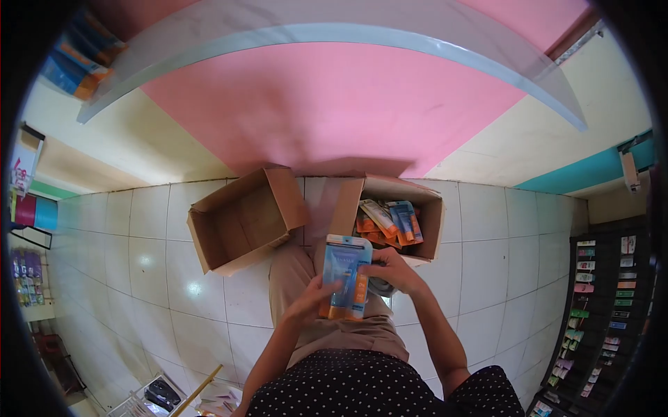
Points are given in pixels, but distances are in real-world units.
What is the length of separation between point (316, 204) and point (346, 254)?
0.409 metres

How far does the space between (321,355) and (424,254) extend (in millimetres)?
401

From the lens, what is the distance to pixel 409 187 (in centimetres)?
56.1

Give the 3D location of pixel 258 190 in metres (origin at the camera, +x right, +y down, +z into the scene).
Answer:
(-0.274, -0.091, 0.720)

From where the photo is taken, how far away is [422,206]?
0.672m

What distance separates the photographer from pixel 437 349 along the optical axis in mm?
296

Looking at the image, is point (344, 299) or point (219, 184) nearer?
point (344, 299)

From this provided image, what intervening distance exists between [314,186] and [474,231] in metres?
0.664

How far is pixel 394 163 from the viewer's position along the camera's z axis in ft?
2.045

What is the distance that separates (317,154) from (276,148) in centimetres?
11.0

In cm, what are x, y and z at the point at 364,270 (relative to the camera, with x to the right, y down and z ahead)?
(4.9, 9.1, 35.0)

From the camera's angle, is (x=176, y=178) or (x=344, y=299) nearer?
(x=344, y=299)

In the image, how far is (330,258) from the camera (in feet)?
1.181

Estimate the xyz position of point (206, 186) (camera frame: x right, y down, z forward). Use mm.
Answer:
(-503, -113, 721)

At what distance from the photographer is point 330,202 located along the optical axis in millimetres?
750

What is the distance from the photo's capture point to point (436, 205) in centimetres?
57.3

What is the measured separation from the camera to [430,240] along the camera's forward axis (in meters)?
0.561

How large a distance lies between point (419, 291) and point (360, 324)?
204 millimetres

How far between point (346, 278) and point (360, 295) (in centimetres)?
4.1

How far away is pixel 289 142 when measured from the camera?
1.605 ft
